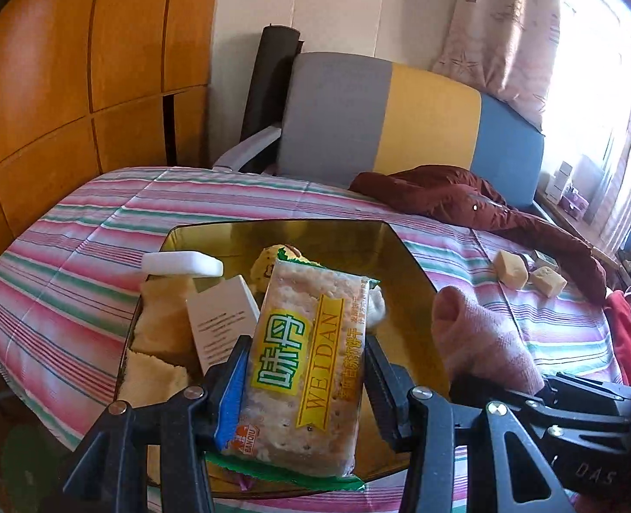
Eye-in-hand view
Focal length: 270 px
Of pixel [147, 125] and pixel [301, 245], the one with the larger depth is pixel [147, 125].
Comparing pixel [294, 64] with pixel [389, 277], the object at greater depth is pixel [294, 64].
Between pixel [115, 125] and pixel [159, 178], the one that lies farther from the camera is pixel [115, 125].
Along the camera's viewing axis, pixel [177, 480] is 1.5 in out.
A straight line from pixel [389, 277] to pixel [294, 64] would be 37.4 in long.
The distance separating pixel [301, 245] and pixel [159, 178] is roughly 15.4 in.
